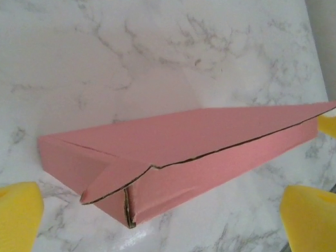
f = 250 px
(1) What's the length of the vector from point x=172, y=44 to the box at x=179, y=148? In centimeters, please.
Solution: 22cm.
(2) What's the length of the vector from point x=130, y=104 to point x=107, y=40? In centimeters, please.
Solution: 7cm.
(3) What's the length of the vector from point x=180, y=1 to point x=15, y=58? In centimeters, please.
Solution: 22cm.
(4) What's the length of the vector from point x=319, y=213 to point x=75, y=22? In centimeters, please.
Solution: 24cm.
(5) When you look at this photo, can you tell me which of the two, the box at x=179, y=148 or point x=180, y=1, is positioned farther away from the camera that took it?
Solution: Point x=180, y=1.
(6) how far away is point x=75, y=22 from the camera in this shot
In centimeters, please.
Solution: 23cm.
